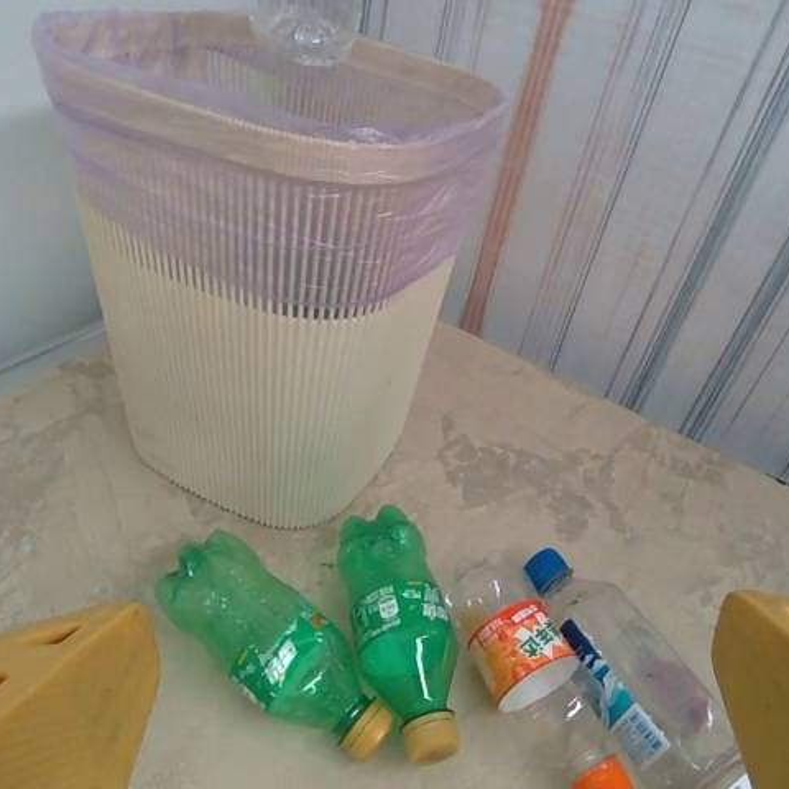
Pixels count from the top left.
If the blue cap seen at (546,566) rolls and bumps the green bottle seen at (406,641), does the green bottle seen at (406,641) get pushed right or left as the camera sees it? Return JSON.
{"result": "left"}

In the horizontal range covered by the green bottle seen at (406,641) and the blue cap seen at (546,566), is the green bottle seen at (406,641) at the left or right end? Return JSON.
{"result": "left"}

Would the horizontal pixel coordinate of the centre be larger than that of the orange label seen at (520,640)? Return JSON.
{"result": "no"}

